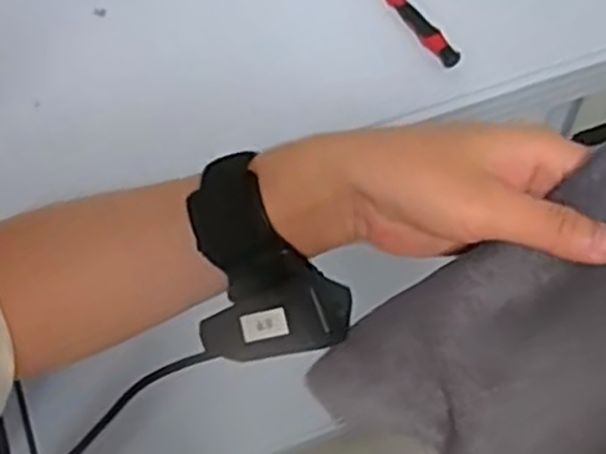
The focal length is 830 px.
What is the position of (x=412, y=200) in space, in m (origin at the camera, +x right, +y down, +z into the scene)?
(0.044, -0.010, 0.332)

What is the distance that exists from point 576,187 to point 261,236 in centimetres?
13.9

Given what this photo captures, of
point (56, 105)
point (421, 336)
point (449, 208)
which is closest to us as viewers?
point (449, 208)

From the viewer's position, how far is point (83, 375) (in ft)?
4.38

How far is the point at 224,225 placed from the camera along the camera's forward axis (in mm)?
384

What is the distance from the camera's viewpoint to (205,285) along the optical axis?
41.5 centimetres

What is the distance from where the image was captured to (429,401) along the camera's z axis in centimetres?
38.5

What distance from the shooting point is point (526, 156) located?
13.41 inches

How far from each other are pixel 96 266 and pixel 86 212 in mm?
27

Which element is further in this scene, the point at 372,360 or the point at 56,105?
the point at 56,105

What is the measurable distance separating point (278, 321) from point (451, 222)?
0.313 ft

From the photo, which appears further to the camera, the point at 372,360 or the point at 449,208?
the point at 372,360

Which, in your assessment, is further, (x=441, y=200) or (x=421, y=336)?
(x=421, y=336)

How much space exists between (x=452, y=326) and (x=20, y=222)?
21.5 centimetres

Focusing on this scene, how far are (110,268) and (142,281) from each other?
17 millimetres

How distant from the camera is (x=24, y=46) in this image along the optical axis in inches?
29.76

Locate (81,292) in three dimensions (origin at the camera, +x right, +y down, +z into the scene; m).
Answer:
(-0.107, 0.032, 0.408)

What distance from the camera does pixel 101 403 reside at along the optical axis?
1333 mm

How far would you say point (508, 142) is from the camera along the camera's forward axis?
0.34 m

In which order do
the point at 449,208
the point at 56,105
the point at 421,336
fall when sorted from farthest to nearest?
the point at 56,105, the point at 421,336, the point at 449,208

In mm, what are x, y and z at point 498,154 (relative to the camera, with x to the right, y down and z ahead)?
(81, -30, 342)

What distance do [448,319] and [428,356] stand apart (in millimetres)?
20

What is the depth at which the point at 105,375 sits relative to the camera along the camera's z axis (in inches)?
52.73
